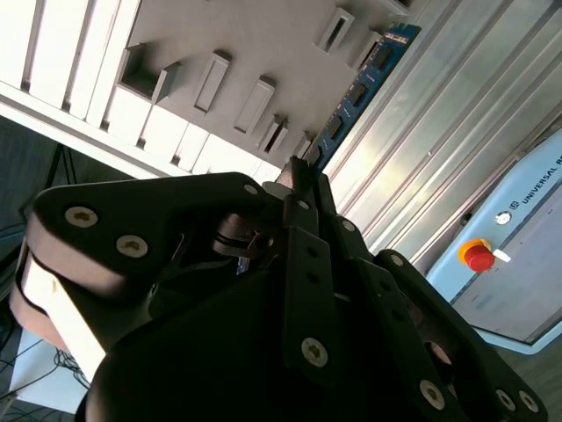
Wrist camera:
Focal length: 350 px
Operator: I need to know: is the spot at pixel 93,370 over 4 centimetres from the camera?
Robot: yes
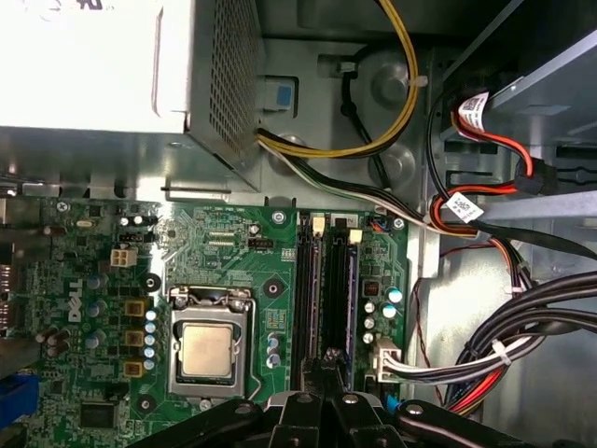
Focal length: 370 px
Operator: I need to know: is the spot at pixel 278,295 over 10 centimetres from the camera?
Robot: yes
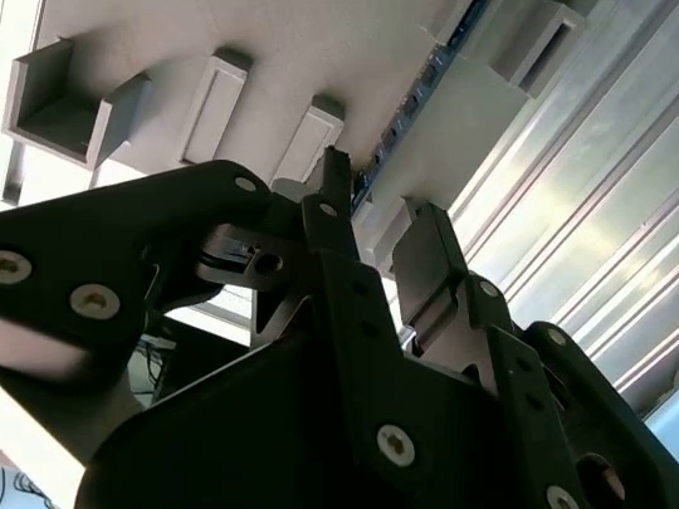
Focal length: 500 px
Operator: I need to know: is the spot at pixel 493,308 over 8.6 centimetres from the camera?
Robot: yes
